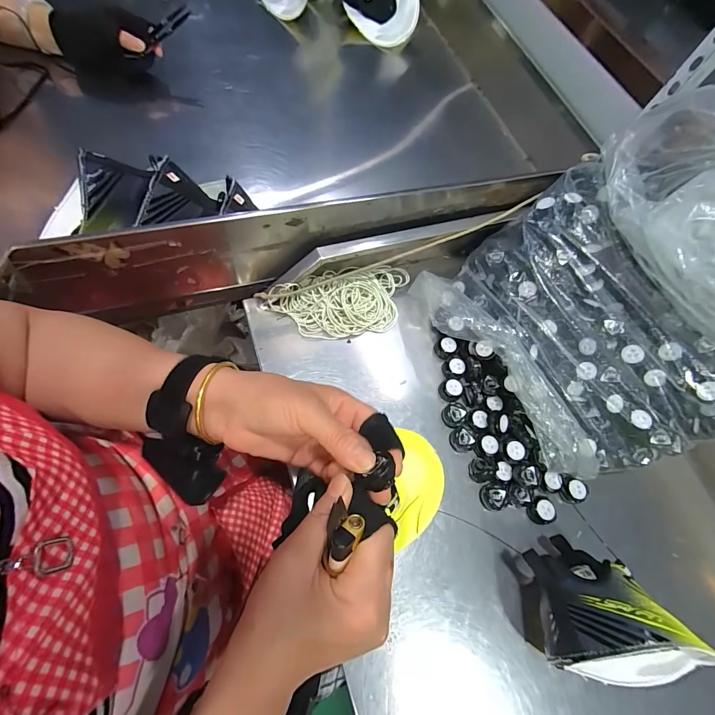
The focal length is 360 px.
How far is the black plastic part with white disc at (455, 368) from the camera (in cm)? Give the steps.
Endpoints: (441, 367), (466, 367)
Physical span ≈ 3.1 cm
Apparent span = 466 - 441 = 25 px
Depth = focal length * physical span / apparent span = 360 * 3.1 / 25 = 44.6 cm
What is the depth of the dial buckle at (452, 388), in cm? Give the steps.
Endpoints: (438, 390), (463, 390)
Physical span ≈ 3.0 cm
Apparent span = 463 - 438 = 25 px
Depth = focal length * physical span / apparent span = 360 * 3.0 / 25 = 43.2 cm
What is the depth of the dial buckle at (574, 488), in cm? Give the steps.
Endpoints: (561, 487), (588, 495)
Physical span ≈ 3.2 cm
Apparent span = sqrt((588 - 561)^2 + (495 - 487)^2) = 28 px
Depth = focal length * physical span / apparent span = 360 * 3.2 / 28 = 41.1 cm
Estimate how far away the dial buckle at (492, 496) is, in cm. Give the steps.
Endpoints: (478, 496), (509, 496)
Physical span ≈ 3.3 cm
Apparent span = 509 - 478 = 31 px
Depth = focal length * physical span / apparent span = 360 * 3.3 / 31 = 38.3 cm
